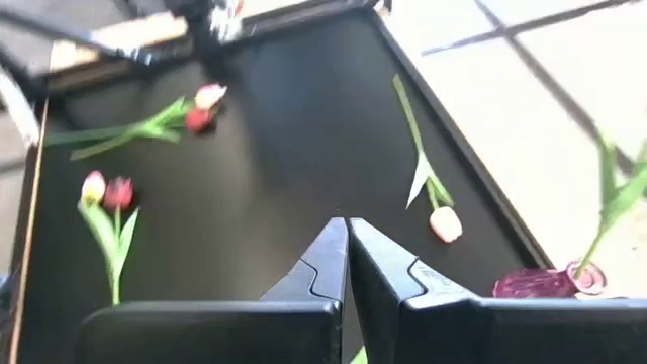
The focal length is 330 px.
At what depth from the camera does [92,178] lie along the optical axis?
547 millimetres

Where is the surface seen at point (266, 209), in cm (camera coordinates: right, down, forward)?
(-8.8, 4.8, 52.5)

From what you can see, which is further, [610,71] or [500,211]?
[610,71]

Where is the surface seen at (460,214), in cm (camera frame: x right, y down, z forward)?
(21.0, 5.3, 49.5)

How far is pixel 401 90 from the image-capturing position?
2.038 feet

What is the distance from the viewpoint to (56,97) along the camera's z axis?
26.96 inches

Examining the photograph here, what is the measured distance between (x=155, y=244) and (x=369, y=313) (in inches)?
20.25

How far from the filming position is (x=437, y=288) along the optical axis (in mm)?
62

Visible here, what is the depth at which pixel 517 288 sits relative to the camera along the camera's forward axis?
0.396 meters

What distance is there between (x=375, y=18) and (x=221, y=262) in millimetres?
588

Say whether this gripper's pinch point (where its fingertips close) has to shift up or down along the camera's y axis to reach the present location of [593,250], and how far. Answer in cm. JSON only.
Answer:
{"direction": "down", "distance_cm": 4.6}

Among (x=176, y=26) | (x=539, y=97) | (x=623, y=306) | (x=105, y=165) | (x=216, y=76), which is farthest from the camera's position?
(x=539, y=97)

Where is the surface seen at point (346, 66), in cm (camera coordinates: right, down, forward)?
(5.0, -22.9, 66.5)

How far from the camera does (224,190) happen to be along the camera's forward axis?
547 mm

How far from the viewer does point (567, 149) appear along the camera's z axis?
4.777ft

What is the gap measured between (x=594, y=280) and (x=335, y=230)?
0.339 meters

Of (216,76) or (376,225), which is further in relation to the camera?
(216,76)

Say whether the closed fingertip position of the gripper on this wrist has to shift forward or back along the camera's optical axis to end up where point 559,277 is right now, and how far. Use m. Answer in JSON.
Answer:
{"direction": "forward", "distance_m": 0.225}

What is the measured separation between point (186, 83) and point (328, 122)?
31.7cm

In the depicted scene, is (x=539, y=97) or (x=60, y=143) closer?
(x=60, y=143)

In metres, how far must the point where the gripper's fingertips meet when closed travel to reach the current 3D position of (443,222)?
0.395

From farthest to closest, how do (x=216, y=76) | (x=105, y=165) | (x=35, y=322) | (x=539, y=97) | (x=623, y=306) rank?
1. (x=539, y=97)
2. (x=216, y=76)
3. (x=105, y=165)
4. (x=35, y=322)
5. (x=623, y=306)

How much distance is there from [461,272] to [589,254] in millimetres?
176

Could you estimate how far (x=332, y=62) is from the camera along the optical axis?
2.214 ft

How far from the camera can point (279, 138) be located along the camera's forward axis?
0.591m

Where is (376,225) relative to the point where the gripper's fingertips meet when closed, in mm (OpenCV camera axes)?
(73, 52, 389)

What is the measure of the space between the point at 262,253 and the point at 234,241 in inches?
1.97
